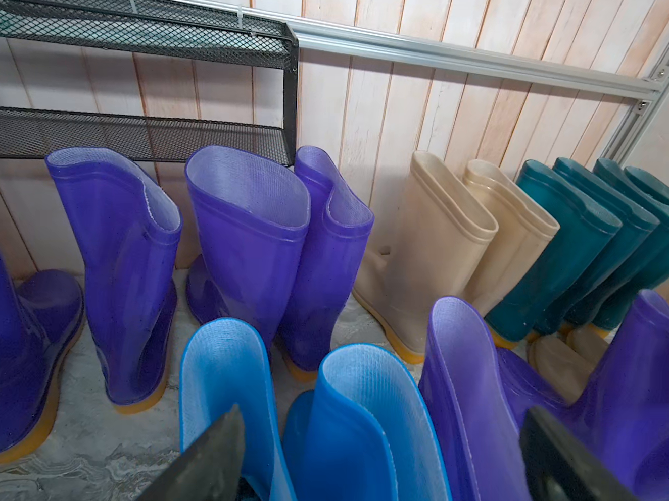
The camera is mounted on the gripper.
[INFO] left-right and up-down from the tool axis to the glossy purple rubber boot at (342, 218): 1 in to the left, 2 in down.
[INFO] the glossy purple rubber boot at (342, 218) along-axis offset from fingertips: 9 in.
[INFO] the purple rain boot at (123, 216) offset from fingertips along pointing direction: 9 in.
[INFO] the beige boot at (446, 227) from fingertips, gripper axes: 3 in to the right, 3 in down, 11 in forward.
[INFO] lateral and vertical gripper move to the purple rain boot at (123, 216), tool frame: 10 in to the left, 2 in down.
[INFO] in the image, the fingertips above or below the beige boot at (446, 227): Below.
